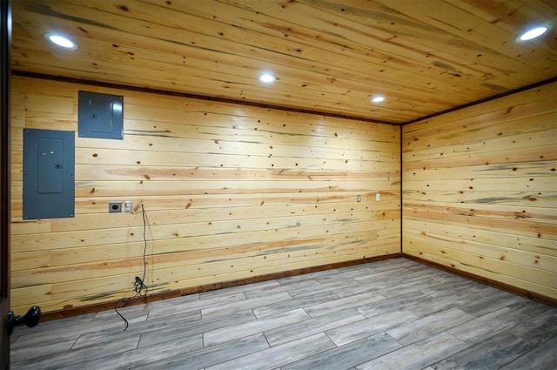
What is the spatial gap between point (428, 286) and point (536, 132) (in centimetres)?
219

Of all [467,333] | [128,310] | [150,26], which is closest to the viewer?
[150,26]

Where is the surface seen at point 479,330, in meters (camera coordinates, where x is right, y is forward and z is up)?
(1.83, 2.06, -1.32)

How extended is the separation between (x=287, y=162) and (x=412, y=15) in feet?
6.86

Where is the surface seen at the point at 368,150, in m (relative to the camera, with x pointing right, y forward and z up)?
(1.54, 3.87, 0.59)

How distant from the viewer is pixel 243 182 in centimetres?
305

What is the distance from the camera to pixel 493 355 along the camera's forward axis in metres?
1.77

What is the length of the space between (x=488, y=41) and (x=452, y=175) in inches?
82.9

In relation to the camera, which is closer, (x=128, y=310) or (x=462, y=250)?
(x=128, y=310)

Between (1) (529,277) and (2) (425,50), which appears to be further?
(1) (529,277)

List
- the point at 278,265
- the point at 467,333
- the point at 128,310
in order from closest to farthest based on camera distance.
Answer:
1. the point at 467,333
2. the point at 128,310
3. the point at 278,265

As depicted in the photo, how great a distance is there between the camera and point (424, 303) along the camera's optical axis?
2531mm

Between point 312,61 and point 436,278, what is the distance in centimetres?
331

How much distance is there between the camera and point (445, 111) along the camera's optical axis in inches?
137

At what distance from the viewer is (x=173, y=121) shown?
273 cm

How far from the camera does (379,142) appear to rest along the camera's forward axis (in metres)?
3.96

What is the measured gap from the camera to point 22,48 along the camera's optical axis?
72.9 inches

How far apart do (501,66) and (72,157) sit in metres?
4.37

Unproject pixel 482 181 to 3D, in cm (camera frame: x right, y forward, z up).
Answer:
(274, 305, 5)

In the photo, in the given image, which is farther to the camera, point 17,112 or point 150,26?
point 17,112

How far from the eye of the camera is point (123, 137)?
252 centimetres

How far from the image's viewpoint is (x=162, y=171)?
2678 mm

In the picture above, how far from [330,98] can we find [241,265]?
251 cm
